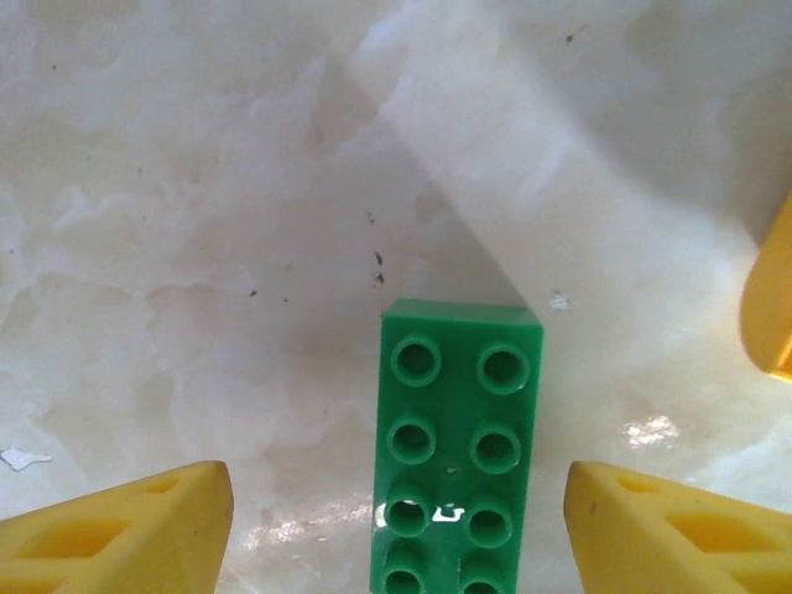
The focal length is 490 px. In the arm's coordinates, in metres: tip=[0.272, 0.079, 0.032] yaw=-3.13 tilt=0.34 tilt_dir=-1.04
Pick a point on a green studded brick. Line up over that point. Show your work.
Green studded brick: pixel (457, 422)
Spot straight below the gripper: (399, 486)
Offset right in the image ≈ 0.011 m
Offset up in the image ≈ 0.013 m
Image right, in the arm's axes = (cos(yaw), sin(yaw)) = (cos(-3.13), sin(-3.13)) = (-1.000, -0.012)
Image up, in the arm's axes = (-sin(yaw), cos(yaw)) = (0.012, -1.000)
Move = offset right × image right + offset up × image up = 0.011 × (-1.000, -0.012) + 0.013 × (0.012, -1.000) = (-0.011, -0.013) m
Target = tip + move = (0.272, 0.079) + (-0.011, -0.013) = (0.261, 0.066) m
Length of the move = √((-0.011)² + (-0.013)²) = 0.017 m
Lined up already (within 0.02 m)? 0.017 < 0.02, so yes
